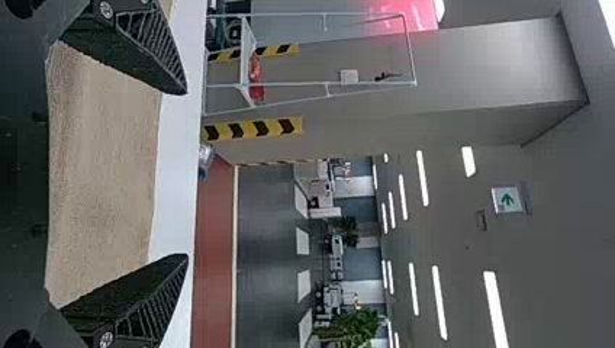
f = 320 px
Determine the distance from pixel (184, 135) to the towel at (102, 177). I need it in meters. Answer: about 0.21 m
Based on this photo, what's the distance between pixel (521, 122) and pixel (218, 302) (meters)? Answer: about 2.83 m
Is distance camera to the towel at (102, 177) smaller than 0.7 m? Answer: yes
Is pixel (459, 292) or pixel (357, 264) the nearer one? Answer: pixel (459, 292)
